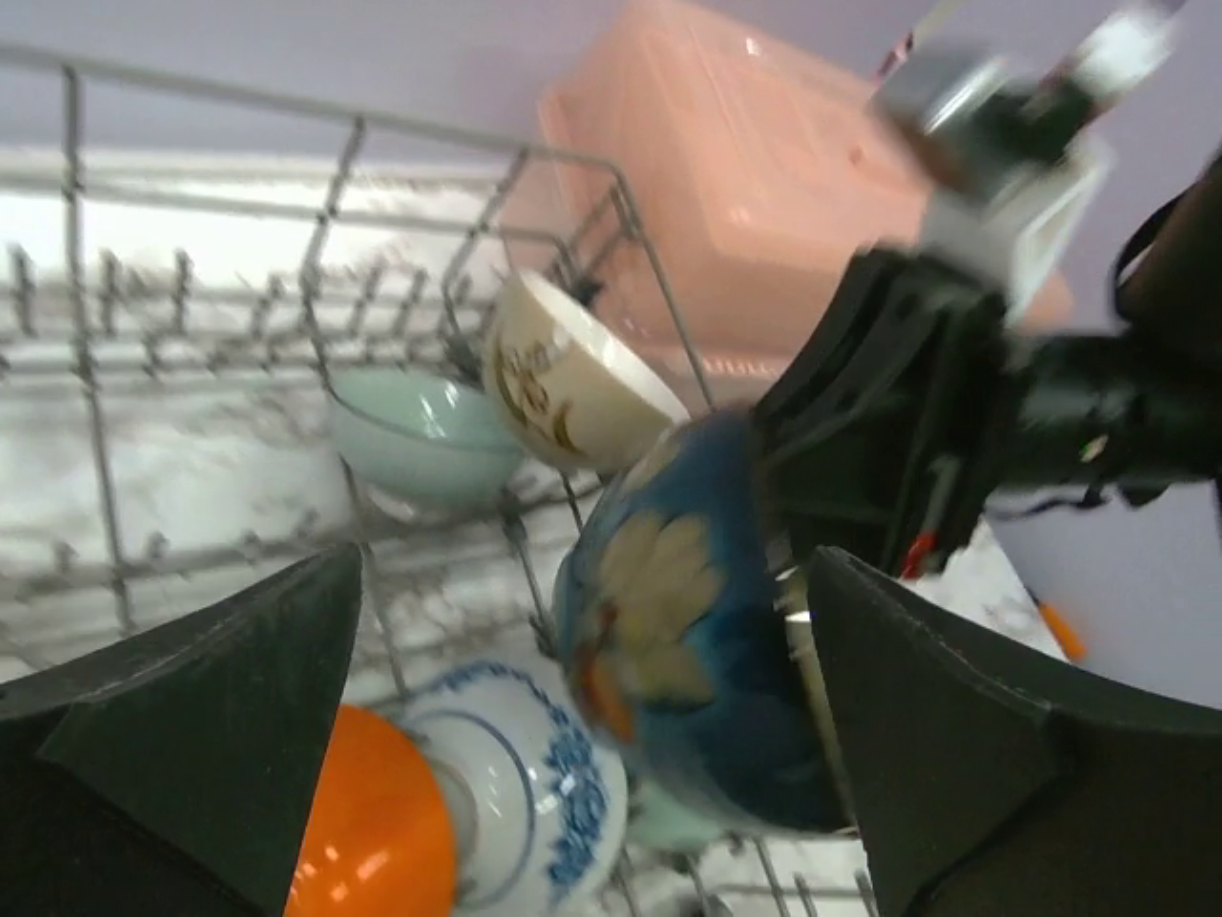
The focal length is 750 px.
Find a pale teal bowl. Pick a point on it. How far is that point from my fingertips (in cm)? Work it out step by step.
Where the fingertips would meet: at (583, 562), depth ~ 14.9 cm
Pale teal bowl: at (413, 449), depth ~ 35.4 cm
Ahead = object depth - fingertip depth = 35.4 - 14.9 = 20.5 cm
Right of the fingertips ~ -9.0 cm
Down from the fingertips ~ -2.7 cm
Straight-line distance = sqrt(ahead**2 + right**2 + down**2) = sqrt(20.5**2 + (-9.0)**2 + (-2.7)**2) = 22.6 cm
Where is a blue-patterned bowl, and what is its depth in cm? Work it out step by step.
Location: (673, 648)
Edge pixels: (636, 465), (723, 825)
Span in the image = sqrt((723 - 636)**2 + (825 - 465)**2) = 370 px
Real span ~ 9.3 cm
Distance from the camera = focal length * real span / span in the image = 750 * 9.3 / 370 = 18.9 cm
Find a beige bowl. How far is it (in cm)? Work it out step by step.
Location: (583, 402)
Edge pixels: (513, 433), (612, 335)
Span in the image = sqrt((612 - 513)**2 + (433 - 335)**2) = 139 px
Real span ~ 6.9 cm
Distance from the camera = focal length * real span / span in the image = 750 * 6.9 / 139 = 37.2 cm
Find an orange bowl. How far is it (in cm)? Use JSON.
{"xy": [375, 858], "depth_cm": 25.5}
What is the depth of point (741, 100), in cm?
45.2
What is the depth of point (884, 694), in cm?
10.6
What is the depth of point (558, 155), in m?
0.412
